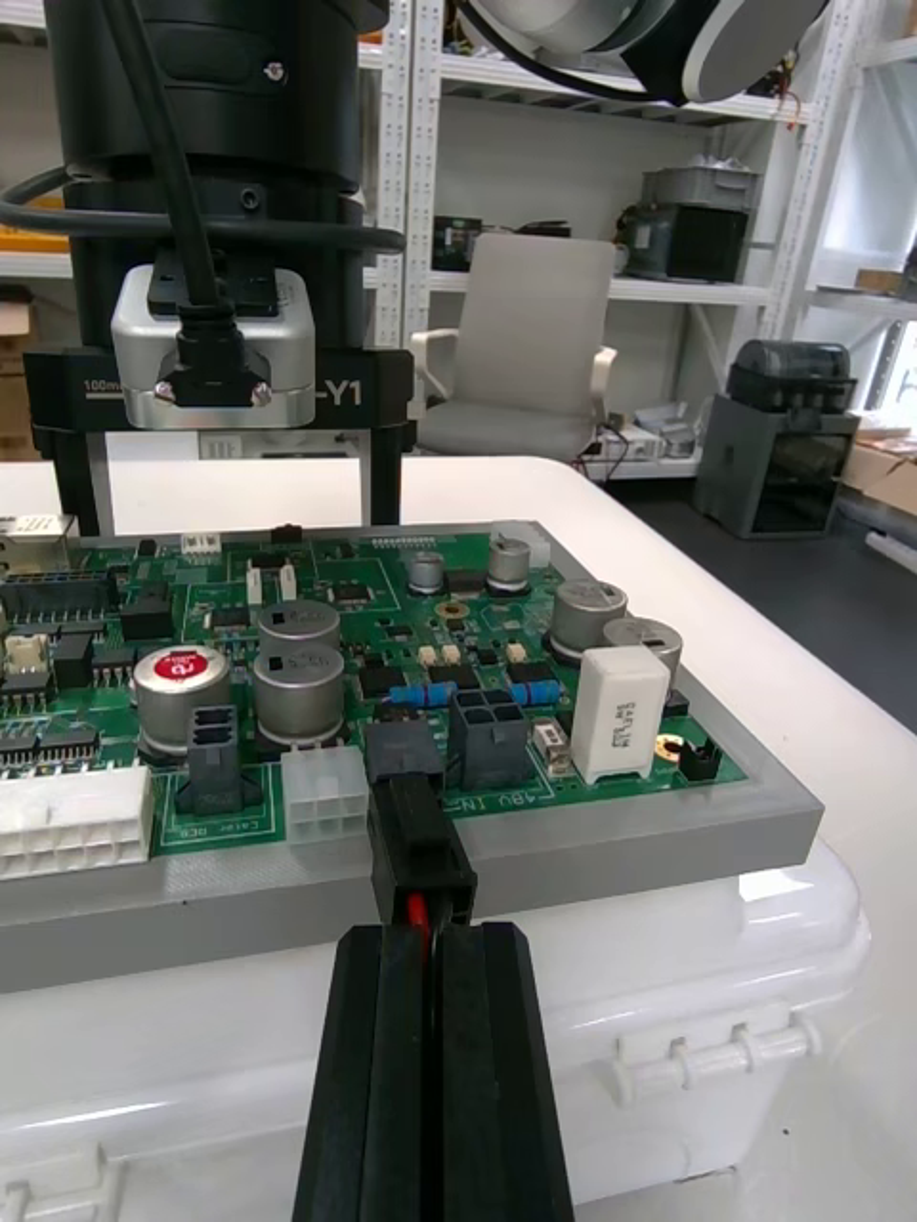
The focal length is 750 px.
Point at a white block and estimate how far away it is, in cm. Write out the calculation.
Pixel: (619, 707)
Opposite edges: (610, 773), (629, 649)
Size in the image = √((629 - 610)² + (773 - 649)²) = 125 px
Real size ≈ 2.4 cm
Distance from the camera = focal length × real size / size in the image = 750 × 2.4 / 125 = 14.4 cm
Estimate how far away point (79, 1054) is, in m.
0.126
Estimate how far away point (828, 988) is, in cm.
16.7
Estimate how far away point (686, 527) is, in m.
2.728
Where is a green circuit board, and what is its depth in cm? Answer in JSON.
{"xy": [386, 621], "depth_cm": 20.4}
